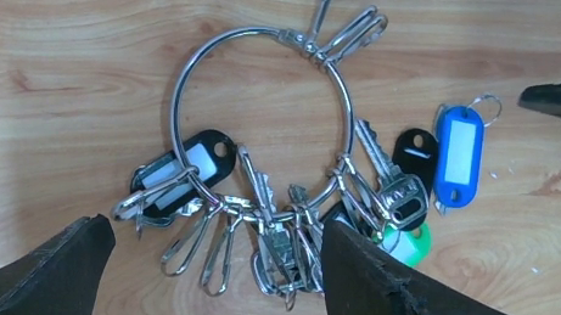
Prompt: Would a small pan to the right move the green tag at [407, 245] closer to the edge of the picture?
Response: no

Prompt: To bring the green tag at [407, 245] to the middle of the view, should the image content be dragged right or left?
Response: left

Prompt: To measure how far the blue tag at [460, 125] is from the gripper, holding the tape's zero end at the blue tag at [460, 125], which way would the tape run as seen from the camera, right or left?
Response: left

